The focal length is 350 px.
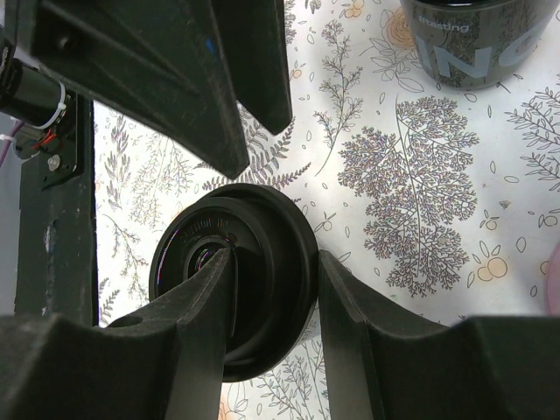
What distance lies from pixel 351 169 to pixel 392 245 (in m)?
0.06

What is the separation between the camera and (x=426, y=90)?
0.23 metres

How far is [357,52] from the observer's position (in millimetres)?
263

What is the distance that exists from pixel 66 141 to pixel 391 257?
386 millimetres

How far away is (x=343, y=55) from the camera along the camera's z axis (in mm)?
268

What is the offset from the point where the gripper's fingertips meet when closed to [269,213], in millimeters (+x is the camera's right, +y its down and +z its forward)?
(-3, -19, 0)

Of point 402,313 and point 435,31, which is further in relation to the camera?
point 435,31

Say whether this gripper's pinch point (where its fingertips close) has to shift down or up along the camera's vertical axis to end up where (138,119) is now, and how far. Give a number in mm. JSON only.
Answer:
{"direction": "up", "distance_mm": 54}

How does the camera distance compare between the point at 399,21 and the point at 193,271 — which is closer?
the point at 193,271

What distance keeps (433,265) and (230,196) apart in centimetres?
13.1

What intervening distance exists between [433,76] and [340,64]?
7.6 centimetres

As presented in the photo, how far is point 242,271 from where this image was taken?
142 millimetres

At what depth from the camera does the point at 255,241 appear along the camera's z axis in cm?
14.0

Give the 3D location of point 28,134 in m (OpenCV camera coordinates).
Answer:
(-0.328, -0.104, 0.443)

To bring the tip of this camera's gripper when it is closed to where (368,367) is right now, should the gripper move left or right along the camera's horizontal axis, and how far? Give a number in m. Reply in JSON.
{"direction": "right", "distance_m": 0.017}

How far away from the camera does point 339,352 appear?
8.8 centimetres

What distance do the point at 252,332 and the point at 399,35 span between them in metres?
0.23

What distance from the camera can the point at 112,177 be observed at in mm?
356

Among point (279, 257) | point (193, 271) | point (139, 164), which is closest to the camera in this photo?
point (279, 257)

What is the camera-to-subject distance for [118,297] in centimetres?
31.6

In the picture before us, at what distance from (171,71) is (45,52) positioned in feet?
0.13

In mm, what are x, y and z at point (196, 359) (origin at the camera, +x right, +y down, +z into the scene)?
(-18, 32, 75)

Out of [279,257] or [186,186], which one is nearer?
[279,257]

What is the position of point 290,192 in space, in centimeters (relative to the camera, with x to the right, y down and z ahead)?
(0.7, -1.7, 26.2)

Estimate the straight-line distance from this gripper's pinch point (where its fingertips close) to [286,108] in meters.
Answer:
0.07

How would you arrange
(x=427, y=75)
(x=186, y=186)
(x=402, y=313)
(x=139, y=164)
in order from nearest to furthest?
(x=402, y=313), (x=427, y=75), (x=186, y=186), (x=139, y=164)

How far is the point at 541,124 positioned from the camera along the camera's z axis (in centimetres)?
20.0
